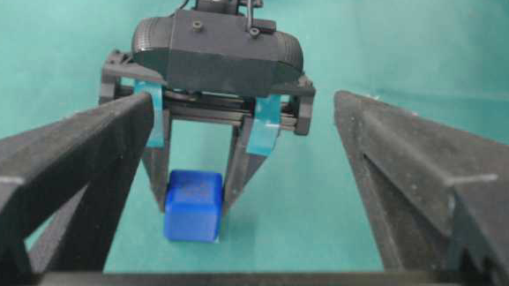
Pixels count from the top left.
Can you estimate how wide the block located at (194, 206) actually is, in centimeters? 4.1cm
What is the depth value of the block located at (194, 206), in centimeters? 41.3cm
